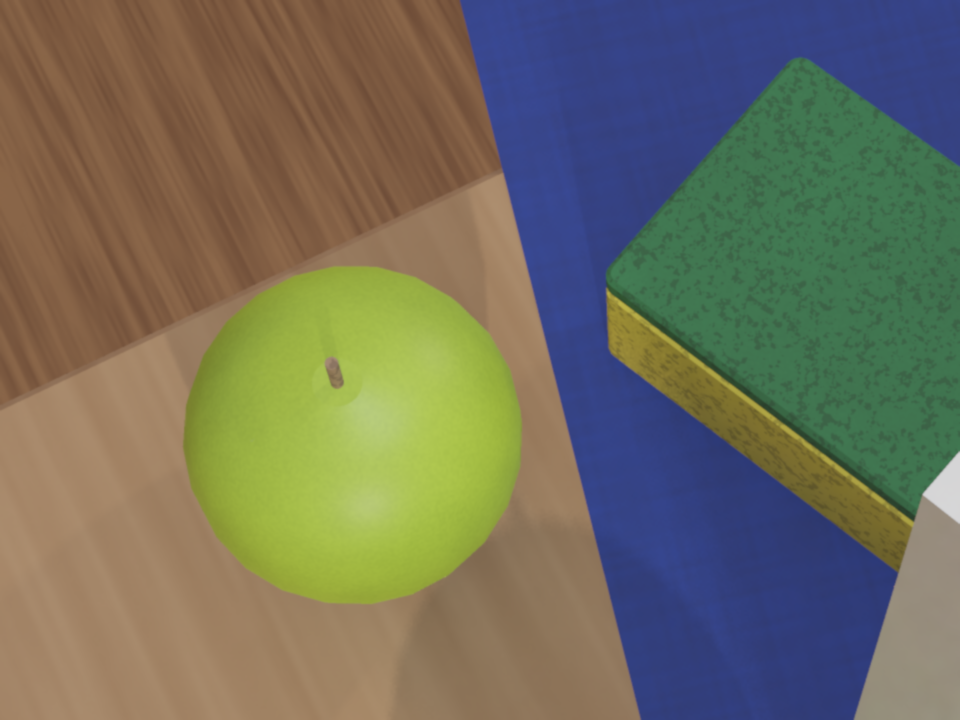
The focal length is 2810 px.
Q1. what is distance of the point at [125, 549] to the camera
(Unit: cm) No need to be exact.
A1. 56cm.

Q2. what is distance of the point at [906, 173] to the camera
(Unit: cm) No need to be exact.
A2. 54cm.

Q3. what is distance of the point at [829, 402] to the camera
(Unit: cm) No need to be exact.
A3. 52cm.

Q4. what is distance of the point at [832, 602] to the camera
(Unit: cm) No need to be exact.
A4. 55cm.

Q5. what is distance of the point at [679, 198] to the camera
(Unit: cm) No need to be exact.
A5. 54cm.

Q6. what is distance of the point at [22, 656] to the camera
(Unit: cm) No need to be exact.
A6. 56cm.

Q7. The point at [306, 193] is how far from the camera, in cm? No need to be exact.
A7. 150cm.

Q8. Please estimate how far the point at [125, 549] lies from the point at [832, 602]. (Unit: cm) No need to be exact.
A8. 14cm.

